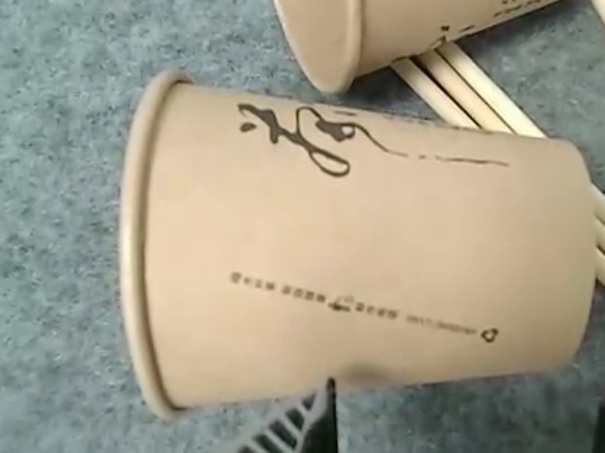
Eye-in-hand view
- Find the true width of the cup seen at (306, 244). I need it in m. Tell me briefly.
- I'd put it at 0.056 m.
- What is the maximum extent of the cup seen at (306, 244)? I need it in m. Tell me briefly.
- About 0.090 m, I think.
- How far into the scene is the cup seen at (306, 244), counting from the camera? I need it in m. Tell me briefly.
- 0.120 m from the camera.
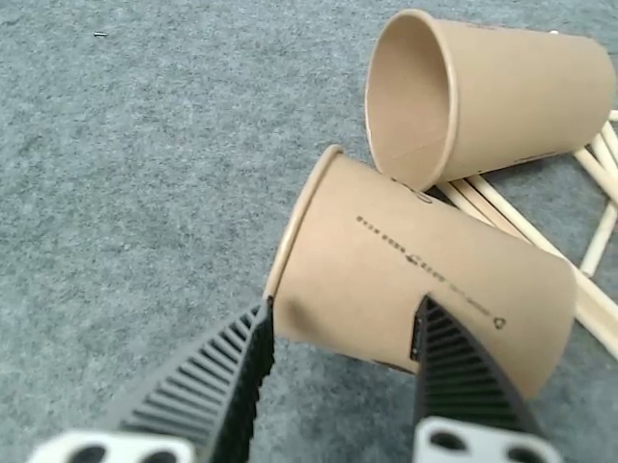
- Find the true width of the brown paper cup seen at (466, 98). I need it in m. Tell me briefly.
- I'd put it at 0.055 m.
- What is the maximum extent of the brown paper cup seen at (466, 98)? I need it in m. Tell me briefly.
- About 0.104 m, I think.
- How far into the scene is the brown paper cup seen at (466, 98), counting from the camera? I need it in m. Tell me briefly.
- 0.151 m from the camera.
